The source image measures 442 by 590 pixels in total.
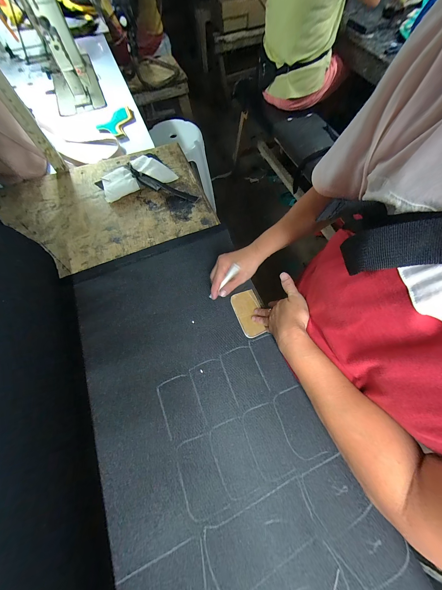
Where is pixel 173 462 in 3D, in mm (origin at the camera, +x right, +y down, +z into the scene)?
(-80, 284, 352)

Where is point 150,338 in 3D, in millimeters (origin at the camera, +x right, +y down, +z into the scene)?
(-147, 92, 437)

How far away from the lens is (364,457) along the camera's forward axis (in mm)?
207

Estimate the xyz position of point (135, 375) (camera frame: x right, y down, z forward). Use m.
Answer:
(-0.167, 0.158, 0.408)

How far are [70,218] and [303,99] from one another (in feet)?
4.050

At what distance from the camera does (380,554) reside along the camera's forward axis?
0.299 meters

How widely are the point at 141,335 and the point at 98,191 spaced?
46.3 cm

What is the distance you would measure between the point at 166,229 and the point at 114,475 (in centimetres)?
51.7

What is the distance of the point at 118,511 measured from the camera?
32.7 centimetres

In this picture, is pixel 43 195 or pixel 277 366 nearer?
pixel 277 366

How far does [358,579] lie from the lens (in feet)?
0.959

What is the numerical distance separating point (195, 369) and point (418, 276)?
0.361 m

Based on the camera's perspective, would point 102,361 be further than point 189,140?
No

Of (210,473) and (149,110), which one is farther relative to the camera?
(149,110)

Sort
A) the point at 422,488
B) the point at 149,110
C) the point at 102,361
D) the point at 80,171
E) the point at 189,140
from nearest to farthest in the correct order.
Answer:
1. the point at 422,488
2. the point at 102,361
3. the point at 80,171
4. the point at 189,140
5. the point at 149,110

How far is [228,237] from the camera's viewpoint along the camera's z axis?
538 millimetres

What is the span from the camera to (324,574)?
0.969 feet

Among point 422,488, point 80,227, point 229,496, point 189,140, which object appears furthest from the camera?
point 189,140

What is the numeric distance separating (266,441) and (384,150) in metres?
0.424

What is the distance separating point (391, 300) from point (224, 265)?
0.268m

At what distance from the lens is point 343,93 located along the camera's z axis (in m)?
1.111

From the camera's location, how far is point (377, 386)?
0.210 m

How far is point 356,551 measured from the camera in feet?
0.990
